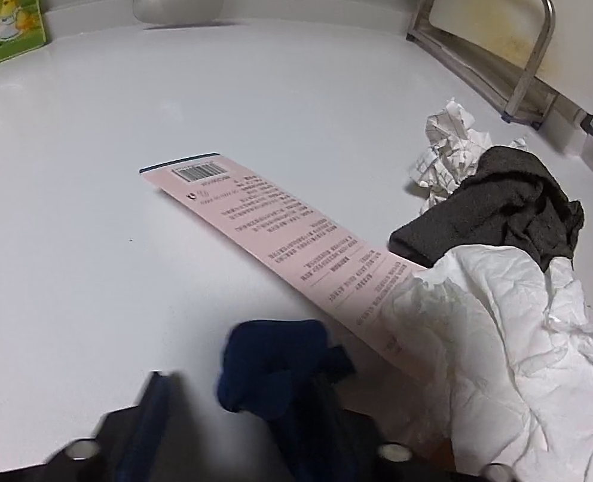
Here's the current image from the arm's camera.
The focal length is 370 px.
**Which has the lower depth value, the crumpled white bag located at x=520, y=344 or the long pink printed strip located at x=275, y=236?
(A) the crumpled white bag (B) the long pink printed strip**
A

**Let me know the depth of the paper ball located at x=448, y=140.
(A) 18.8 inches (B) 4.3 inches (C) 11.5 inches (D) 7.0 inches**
D

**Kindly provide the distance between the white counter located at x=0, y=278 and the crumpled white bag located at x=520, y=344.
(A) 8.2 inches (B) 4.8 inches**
A

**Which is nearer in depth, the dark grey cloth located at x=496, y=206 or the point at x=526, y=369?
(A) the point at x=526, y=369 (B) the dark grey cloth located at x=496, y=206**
A

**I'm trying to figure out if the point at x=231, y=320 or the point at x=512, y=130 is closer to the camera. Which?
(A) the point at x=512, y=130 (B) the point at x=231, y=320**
B

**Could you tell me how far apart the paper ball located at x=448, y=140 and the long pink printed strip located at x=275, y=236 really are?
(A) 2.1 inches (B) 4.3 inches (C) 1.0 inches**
B

